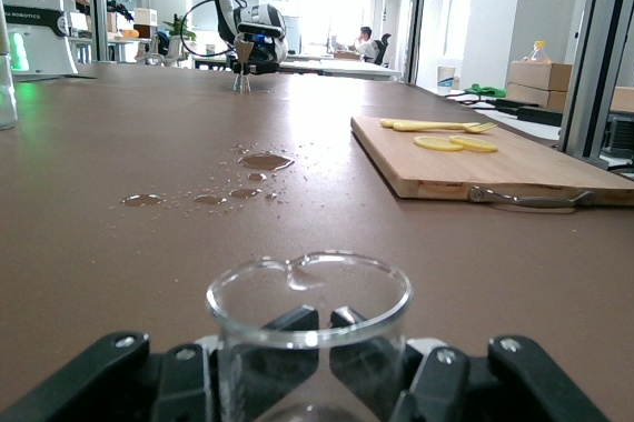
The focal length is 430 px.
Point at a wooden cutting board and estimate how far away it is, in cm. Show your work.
Location: (525, 168)
Edges: (370, 156), (617, 176)
Span in pixels = sqrt((617 - 370)^2 + (176 - 156)^2) = 248 px
True span: about 24.8 cm
Distance = focal length * true span / span in pixels = 430 * 24.8 / 248 = 43.0 cm
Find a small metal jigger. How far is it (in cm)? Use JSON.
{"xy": [243, 47], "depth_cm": 99.2}
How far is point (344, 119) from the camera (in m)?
0.73
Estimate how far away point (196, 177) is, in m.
0.37
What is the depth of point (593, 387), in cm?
16.2
